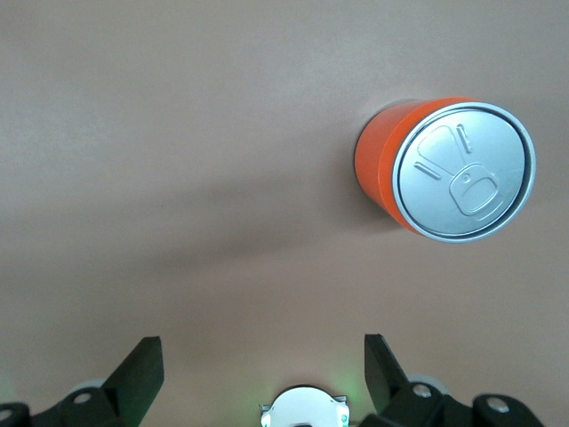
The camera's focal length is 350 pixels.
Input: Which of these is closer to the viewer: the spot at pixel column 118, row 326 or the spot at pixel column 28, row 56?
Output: the spot at pixel column 28, row 56
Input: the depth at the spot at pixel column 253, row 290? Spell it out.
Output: twenty-six inches
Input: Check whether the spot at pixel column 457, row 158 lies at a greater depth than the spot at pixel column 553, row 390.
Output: no
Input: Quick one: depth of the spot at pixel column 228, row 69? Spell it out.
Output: twenty-two inches
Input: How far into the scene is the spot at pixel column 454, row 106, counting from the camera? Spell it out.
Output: fifteen inches
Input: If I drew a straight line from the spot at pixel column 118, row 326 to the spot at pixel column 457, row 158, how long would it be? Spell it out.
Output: twenty-seven inches
